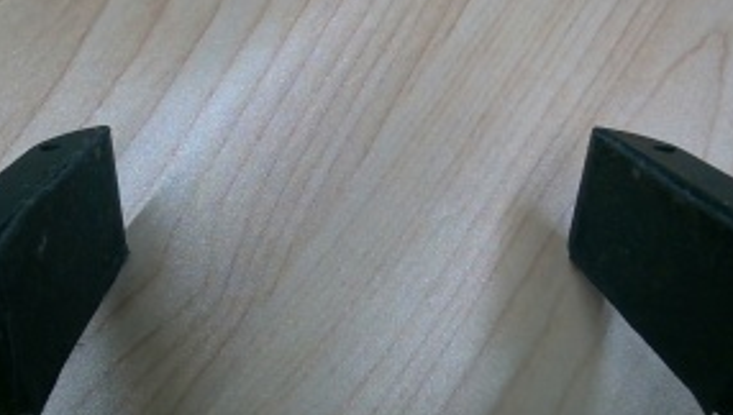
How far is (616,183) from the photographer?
74 mm

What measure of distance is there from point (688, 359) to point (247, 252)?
0.215 ft

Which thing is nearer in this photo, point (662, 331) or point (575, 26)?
point (662, 331)

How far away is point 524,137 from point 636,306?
4.7cm

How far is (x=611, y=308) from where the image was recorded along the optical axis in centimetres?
10.1

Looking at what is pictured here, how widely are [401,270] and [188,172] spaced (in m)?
0.043

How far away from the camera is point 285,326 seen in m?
0.094

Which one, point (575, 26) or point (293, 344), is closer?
point (293, 344)

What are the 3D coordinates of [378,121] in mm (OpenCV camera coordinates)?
(2, -17, 110)

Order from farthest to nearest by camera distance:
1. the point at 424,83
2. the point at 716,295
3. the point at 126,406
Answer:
1. the point at 424,83
2. the point at 126,406
3. the point at 716,295

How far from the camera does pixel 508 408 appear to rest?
94mm

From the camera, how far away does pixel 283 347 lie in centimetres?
9.3

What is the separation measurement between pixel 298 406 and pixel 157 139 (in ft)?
0.181

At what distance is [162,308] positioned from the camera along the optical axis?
0.304 ft

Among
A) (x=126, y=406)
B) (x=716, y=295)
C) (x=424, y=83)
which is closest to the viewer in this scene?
(x=716, y=295)

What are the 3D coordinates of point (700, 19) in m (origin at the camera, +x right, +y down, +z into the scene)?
(0.073, -0.042, 0.127)

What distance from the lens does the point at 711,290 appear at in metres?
0.061

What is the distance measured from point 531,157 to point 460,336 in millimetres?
38

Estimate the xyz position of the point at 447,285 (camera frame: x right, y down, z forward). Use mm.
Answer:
(14, 13, 100)

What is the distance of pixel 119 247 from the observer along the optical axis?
9.0 cm

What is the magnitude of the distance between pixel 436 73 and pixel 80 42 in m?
0.075

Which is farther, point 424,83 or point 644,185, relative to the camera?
point 424,83

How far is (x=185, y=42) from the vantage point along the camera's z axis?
112mm
